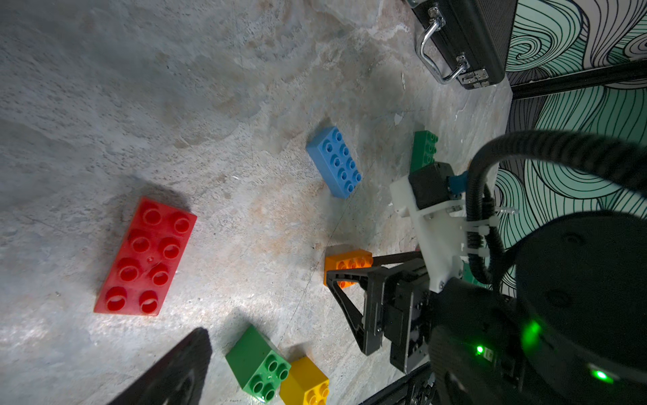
**Question:** depth from camera for the spot at 266,206
A) 0.20 metres
B) 0.35 metres
**Answer:** A)

**Question:** Answer this for the image: the spot at 206,163 closer to the camera than the spot at 427,125?
A) No
B) Yes
**Answer:** B)

**Question:** What's the range from the camera to the spot at 160,94?
A) 1.11 metres
B) 0.29 metres
C) 0.56 metres
D) 0.15 metres
**Answer:** D)

**Question:** Depth to the spot at 564,275, please.
A) 0.16 metres
B) 0.09 metres
**Answer:** B)

**Question:** What depth would a depth sensor at the camera report for the spot at 470,80?
A) 0.40 metres
B) 0.79 metres
C) 0.21 metres
D) 1.54 metres
**Answer:** A)

